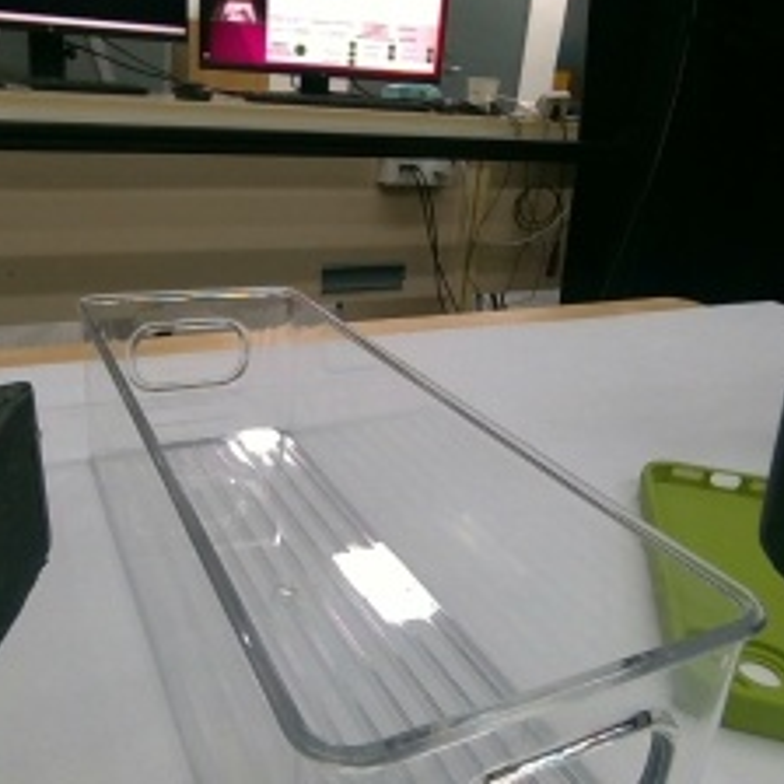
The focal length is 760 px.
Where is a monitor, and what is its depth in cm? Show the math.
Location: (327, 12)
Opposite edges: (201, 19), (442, 19)
Size in pixels = 442 − 201 = 241 px
True size ≈ 58.8 cm
Distance from the camera = focal length × true size ÷ size in pixels = 760 × 58.8 ÷ 241 = 185.4 cm
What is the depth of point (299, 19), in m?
1.794
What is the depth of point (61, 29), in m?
1.639
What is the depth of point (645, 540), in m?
0.172
